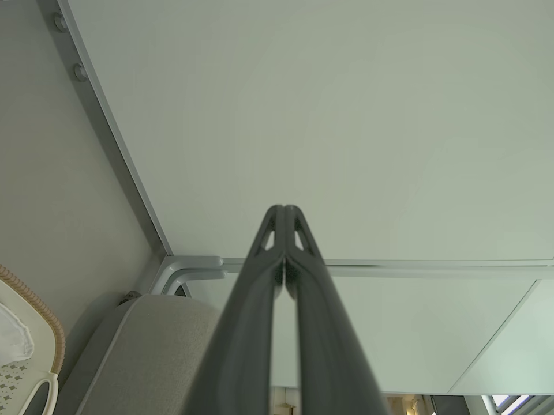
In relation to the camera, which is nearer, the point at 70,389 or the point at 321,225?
the point at 70,389

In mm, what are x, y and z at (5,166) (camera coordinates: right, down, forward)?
(-460, -68, 456)

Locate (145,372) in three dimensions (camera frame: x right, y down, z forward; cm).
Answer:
(-24.5, 31.0, 52.8)

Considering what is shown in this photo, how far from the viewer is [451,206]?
65.3cm

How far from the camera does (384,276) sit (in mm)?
795

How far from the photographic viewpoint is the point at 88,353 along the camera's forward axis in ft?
1.910

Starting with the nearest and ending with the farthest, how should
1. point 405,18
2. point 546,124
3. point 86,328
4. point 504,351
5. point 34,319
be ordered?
point 34,319
point 405,18
point 546,124
point 86,328
point 504,351

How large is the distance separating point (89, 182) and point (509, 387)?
168.7 cm

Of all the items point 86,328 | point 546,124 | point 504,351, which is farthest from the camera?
point 504,351

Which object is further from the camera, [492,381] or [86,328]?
[492,381]

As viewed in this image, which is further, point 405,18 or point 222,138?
point 222,138

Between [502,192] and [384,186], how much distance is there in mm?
256

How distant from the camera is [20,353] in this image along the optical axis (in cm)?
39.0

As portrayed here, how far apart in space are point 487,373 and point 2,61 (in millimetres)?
1691

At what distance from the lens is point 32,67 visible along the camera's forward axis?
0.493m

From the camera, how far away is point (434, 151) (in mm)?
572

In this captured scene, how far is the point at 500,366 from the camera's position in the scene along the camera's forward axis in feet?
3.417

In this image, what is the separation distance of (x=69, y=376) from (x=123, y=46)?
0.658m

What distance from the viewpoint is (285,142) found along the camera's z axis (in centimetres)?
60.9

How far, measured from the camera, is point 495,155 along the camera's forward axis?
1.833 ft

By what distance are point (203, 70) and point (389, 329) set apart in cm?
95.1

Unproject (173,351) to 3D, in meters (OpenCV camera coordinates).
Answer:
(-0.203, 0.285, 0.561)

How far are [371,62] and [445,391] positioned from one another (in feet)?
4.509
